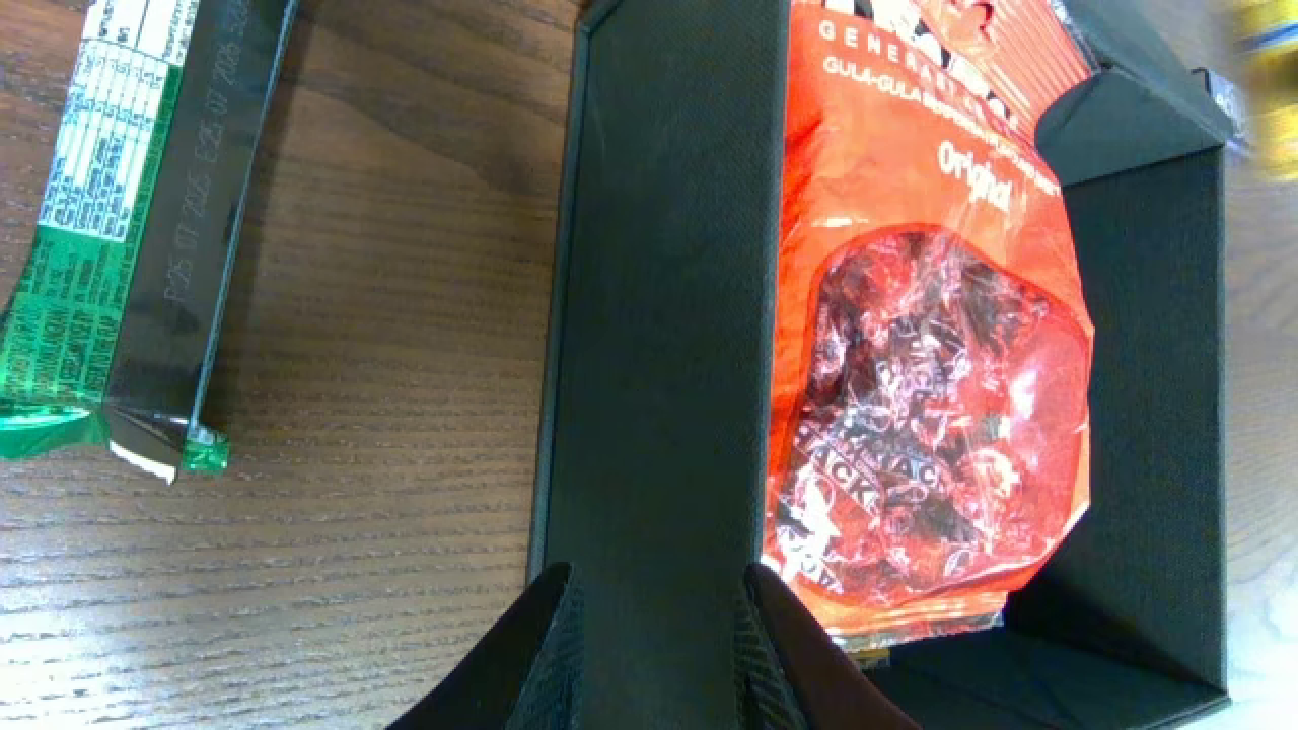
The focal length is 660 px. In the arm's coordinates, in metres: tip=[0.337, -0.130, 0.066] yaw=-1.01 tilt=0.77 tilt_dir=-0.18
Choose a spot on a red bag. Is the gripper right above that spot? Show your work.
Red bag: pixel (929, 432)
Where the gripper would land: (474, 523)
Gap right in the image ≈ 0.071 m
Gap up in the image ≈ 0.024 m
Image right, in the arm's axes = (cos(yaw), sin(yaw)) = (cos(-1.01), sin(-1.01)) = (0.532, -0.847)
Image up, in the arm's axes = (-sin(yaw), cos(yaw)) = (0.847, 0.532)
Move = gap right × image right + gap up × image up = 0.071 × (0.532, -0.847) + 0.024 × (0.847, 0.532) = (0.058, -0.047) m
Goal = tip + move = (0.337, -0.130) + (0.058, -0.047) = (0.395, -0.177) m
Distance to move = √(0.058² + (-0.047)²) = 0.075 m
Lined up (within 0.02 m)? 0.075 ≥ 0.02, so no
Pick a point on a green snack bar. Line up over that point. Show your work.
Green snack bar: pixel (110, 321)
Where the gripper would land: (474, 523)
Gap right in the image ≈ -0.071 m
Gap up in the image ≈ 0.042 m
Image right, in the arm's axes = (cos(yaw), sin(yaw)) = (cos(-1.01), sin(-1.01)) = (0.532, -0.847)
Image up, in the arm's axes = (-sin(yaw), cos(yaw)) = (0.847, 0.532)
Move = gap right × image right + gap up × image up = -0.071 × (0.532, -0.847) + 0.042 × (0.847, 0.532) = (-0.002, 0.082) m
Goal = tip + move = (0.337, -0.130) + (-0.002, 0.082) = (0.335, -0.048) m
Distance to move = √((-0.002)² + 0.082²) = 0.082 m
Lined up before moving (within 0.02 m)? 0.082 ≥ 0.02, so no
